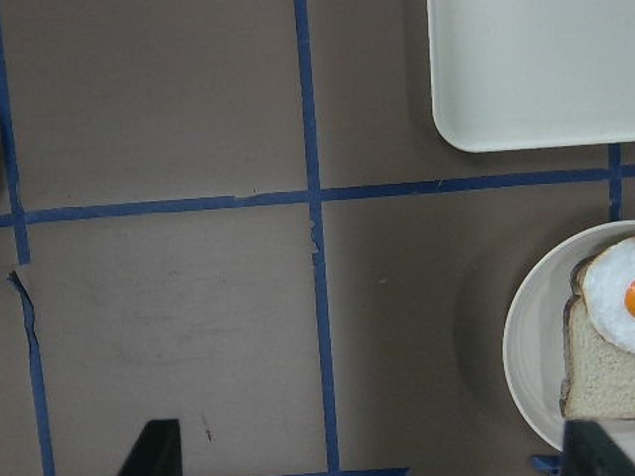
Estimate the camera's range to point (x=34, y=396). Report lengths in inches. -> 21.2
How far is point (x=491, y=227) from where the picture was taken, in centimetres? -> 50.9
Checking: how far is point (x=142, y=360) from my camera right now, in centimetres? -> 53.2
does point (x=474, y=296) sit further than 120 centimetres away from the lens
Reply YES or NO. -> NO
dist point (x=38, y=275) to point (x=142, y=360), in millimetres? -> 111
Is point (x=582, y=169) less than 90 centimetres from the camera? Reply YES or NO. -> YES
